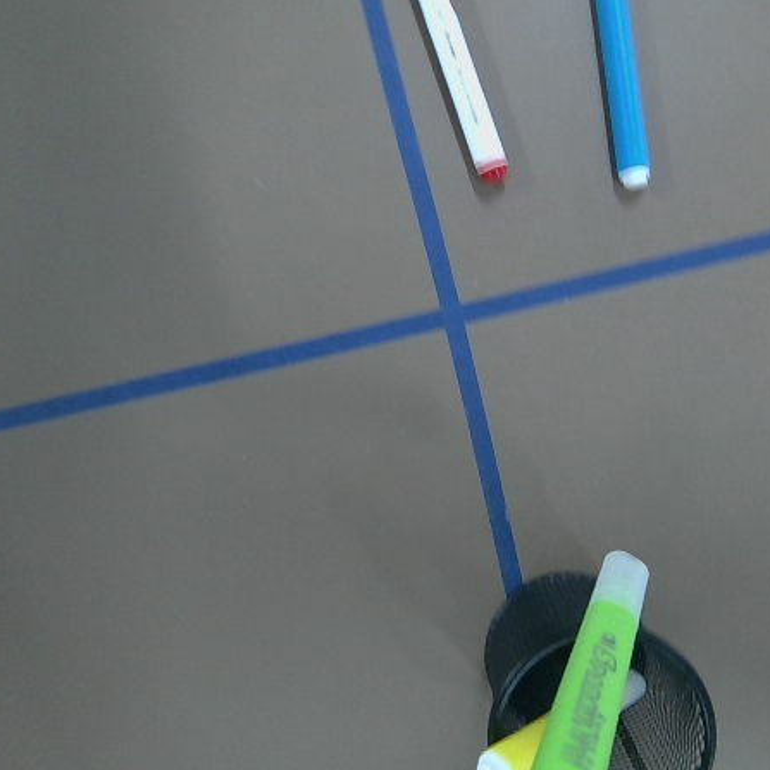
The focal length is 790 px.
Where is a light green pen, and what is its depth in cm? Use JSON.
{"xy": [574, 750], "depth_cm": 18.6}
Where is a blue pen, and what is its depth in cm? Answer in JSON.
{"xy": [620, 23], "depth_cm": 40.8}
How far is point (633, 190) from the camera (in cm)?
42.3
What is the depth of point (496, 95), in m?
0.423
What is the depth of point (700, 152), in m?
0.424
